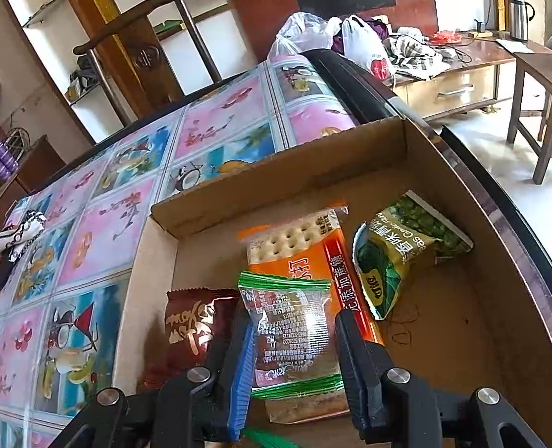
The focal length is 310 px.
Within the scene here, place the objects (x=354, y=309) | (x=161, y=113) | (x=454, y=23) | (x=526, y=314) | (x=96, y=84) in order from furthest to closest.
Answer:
(x=454, y=23) → (x=96, y=84) → (x=161, y=113) → (x=354, y=309) → (x=526, y=314)

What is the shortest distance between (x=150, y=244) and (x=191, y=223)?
3.6cm

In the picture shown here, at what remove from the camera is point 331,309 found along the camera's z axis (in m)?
0.131

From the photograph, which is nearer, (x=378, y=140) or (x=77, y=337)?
(x=378, y=140)

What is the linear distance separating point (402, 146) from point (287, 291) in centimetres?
13.3

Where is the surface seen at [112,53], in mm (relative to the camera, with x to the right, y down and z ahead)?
(-768, -797, 1099)

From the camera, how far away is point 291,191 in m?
0.215

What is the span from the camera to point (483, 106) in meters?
1.272

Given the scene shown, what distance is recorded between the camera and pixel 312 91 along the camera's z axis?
0.323 metres

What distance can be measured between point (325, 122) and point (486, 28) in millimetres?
2011

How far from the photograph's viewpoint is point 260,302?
0.118 metres

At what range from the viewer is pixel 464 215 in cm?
13.3

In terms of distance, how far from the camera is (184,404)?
0.063m

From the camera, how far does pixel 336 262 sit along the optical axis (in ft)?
0.481

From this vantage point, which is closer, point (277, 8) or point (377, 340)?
point (377, 340)

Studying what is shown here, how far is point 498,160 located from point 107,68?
184.4 cm

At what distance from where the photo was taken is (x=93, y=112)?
4.127 ft

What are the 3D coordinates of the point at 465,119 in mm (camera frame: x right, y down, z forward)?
(994, -569, 1320)

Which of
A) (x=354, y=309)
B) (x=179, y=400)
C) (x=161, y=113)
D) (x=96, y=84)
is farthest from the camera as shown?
(x=96, y=84)

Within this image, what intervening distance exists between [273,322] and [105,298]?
201mm

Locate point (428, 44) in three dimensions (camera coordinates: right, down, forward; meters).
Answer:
(0.754, -0.928, 1.205)

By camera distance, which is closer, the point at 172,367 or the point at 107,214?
the point at 172,367

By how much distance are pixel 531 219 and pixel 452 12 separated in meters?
1.313
